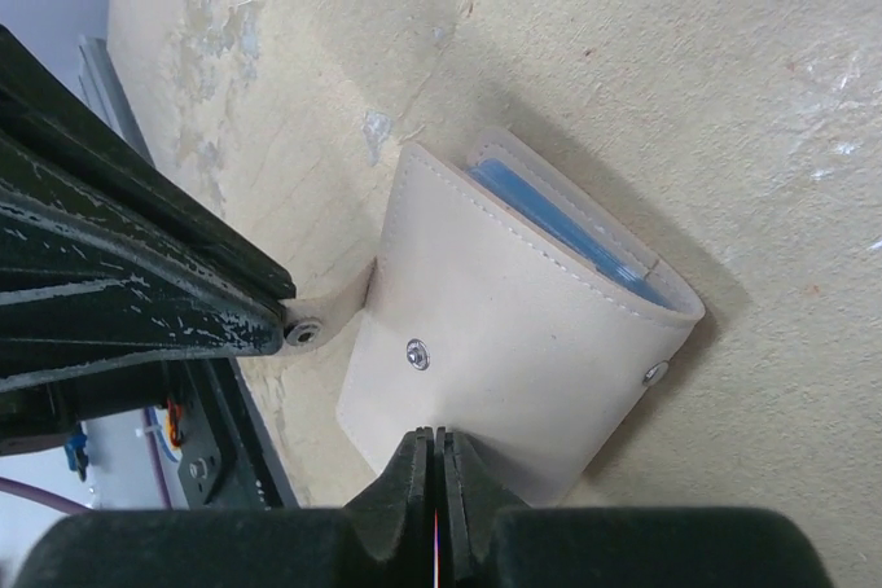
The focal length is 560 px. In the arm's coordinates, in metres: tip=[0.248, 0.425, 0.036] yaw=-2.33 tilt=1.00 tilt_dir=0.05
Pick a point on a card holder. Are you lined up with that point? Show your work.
Card holder: pixel (532, 316)
Spot straight below the gripper: (508, 432)
Error right in the image ~ 0.028 m
Error up in the image ~ 0.037 m
Image right, in the arm's axes = (cos(yaw), sin(yaw)) = (cos(-2.33), sin(-2.33)) = (-0.688, -0.725)
Image up, in the arm's axes = (-sin(yaw), cos(yaw)) = (0.725, -0.688)
Move = error right * image right + error up * image up = 0.028 * (-0.688, -0.725) + 0.037 * (0.725, -0.688) = (0.008, -0.046) m
New position = tip + move = (0.248, 0.425) + (0.008, -0.046) = (0.256, 0.379) m
Distance to move = sqrt(0.008**2 + (-0.046)**2) = 0.047 m
Lined up (within 0.02 m)? 0.047 >= 0.02, so no
